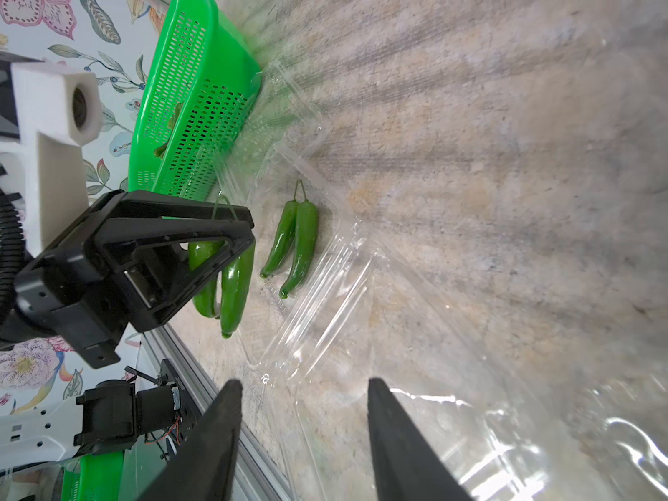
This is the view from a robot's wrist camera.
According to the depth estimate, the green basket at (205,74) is 34 cm from the camera.
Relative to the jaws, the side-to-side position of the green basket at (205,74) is 12 cm to the left.
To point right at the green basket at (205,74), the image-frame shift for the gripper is up.
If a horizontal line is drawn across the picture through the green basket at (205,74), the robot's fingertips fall below it.
